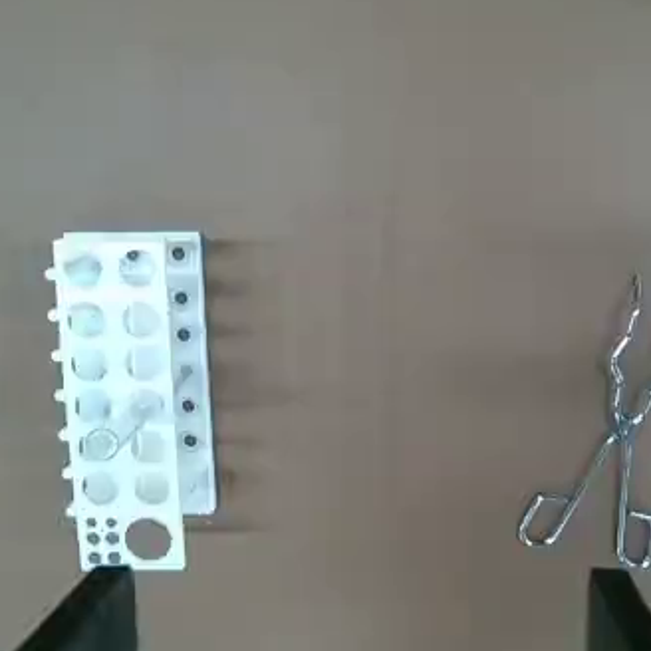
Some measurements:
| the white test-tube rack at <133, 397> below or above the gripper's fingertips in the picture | above |
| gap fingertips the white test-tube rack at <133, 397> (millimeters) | 375 |
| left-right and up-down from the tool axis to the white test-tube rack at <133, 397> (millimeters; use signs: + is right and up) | [-173, -36] |
